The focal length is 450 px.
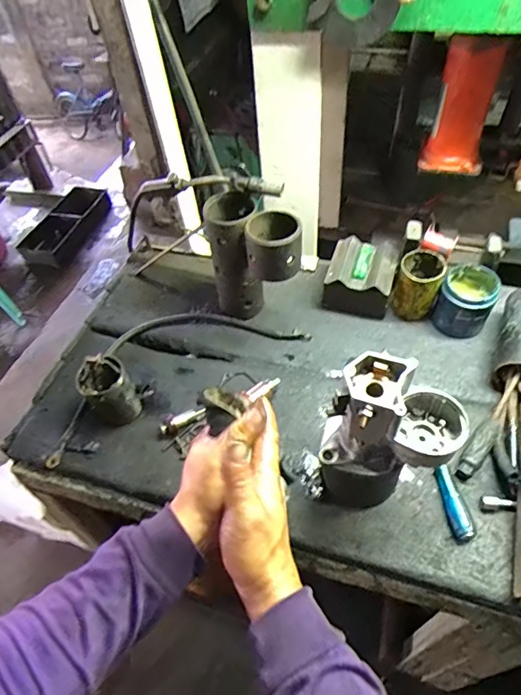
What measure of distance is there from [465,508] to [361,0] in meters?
0.787

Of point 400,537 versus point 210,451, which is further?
point 400,537

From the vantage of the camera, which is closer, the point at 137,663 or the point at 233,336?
the point at 233,336

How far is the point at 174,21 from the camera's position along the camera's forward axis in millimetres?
2093

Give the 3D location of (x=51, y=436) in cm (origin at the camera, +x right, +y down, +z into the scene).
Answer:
(-36.8, 15.7, 79.9)

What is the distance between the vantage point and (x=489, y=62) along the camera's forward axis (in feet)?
2.734

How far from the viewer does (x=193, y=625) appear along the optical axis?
48.74 inches

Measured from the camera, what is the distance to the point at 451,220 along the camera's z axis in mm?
2592

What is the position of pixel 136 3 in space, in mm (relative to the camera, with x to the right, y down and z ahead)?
(-174, -484, 638)

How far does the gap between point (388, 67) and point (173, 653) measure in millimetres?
2790

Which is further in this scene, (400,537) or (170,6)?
(170,6)

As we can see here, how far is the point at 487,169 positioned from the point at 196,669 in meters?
2.650

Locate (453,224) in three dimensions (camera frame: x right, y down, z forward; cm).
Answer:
(109.8, -70.3, 258.3)

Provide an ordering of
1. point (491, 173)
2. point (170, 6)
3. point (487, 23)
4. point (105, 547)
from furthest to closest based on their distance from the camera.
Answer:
1. point (491, 173)
2. point (170, 6)
3. point (487, 23)
4. point (105, 547)

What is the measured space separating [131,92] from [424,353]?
2100mm

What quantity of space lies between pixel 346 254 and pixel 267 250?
0.702 ft

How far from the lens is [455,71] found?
0.848 meters

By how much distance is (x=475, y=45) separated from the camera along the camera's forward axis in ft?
2.649

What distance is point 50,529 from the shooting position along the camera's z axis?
122.9 centimetres

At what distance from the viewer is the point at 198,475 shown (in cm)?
41.4

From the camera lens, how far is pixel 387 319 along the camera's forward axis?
0.875 meters

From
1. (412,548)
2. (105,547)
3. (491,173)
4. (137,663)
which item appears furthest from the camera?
(491,173)

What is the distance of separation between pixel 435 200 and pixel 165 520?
2.640 meters
